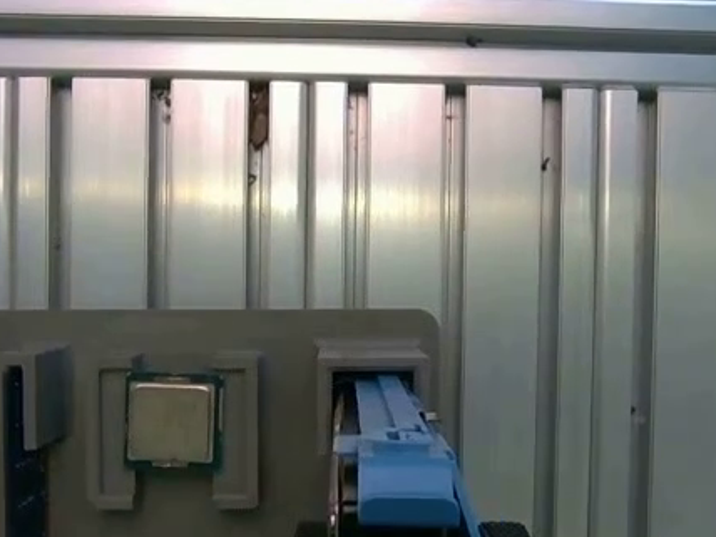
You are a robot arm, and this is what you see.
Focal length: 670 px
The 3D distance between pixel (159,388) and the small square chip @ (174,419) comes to 1.3 cm.
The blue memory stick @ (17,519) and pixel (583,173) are 25.5 cm apart.
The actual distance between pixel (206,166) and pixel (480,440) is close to 15.8 cm.
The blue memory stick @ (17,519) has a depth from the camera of 23.6 cm.
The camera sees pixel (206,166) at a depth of 27.0 cm.
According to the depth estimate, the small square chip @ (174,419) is 24.6 cm from the camera.
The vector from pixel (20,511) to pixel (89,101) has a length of 16.0 cm.
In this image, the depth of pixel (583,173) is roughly 27.3 cm.
